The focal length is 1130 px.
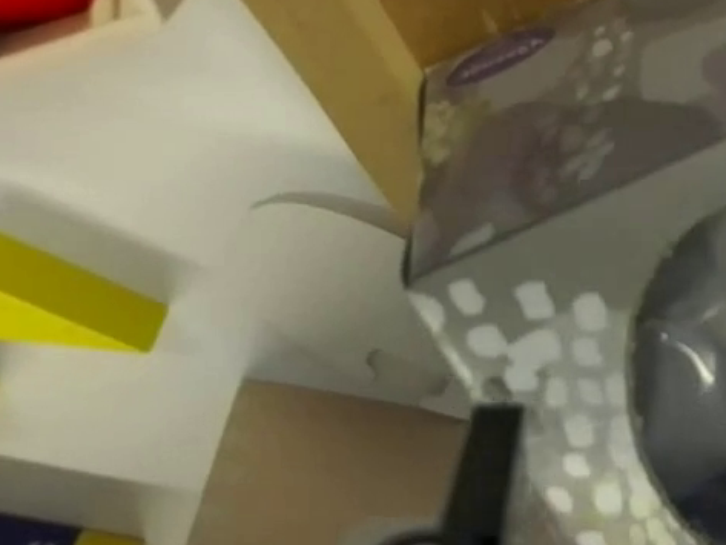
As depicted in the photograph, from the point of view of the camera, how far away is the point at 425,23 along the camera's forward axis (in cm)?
30.6

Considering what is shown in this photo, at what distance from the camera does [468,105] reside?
0.269 meters

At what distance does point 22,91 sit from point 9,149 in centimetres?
2.0

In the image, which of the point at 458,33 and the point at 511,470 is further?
the point at 458,33

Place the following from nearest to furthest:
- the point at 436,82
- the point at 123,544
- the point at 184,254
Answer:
the point at 436,82 → the point at 184,254 → the point at 123,544

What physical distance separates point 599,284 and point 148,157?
0.661 feet

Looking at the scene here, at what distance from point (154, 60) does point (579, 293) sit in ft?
0.625

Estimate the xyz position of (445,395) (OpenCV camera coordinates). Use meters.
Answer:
(0.029, 0.043, 0.396)

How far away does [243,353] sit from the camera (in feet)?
1.309

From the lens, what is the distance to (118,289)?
38.9cm

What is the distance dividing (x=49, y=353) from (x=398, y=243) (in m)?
0.126

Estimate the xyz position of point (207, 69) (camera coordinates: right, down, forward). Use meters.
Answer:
(-0.043, -0.059, 0.350)

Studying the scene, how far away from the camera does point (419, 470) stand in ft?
1.222

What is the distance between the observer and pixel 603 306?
20.0cm

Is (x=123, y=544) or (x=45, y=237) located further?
(x=123, y=544)

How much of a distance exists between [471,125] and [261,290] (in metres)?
0.145

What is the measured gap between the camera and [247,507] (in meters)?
0.351

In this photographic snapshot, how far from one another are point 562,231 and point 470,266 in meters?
0.018

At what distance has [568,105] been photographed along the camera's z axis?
236 mm

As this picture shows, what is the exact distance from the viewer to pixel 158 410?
1.363 ft

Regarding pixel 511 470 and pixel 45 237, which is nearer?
pixel 511 470

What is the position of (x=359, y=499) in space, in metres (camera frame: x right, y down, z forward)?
(0.000, 0.071, 0.356)

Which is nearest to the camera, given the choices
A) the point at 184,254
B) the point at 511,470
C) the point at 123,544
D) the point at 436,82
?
the point at 511,470
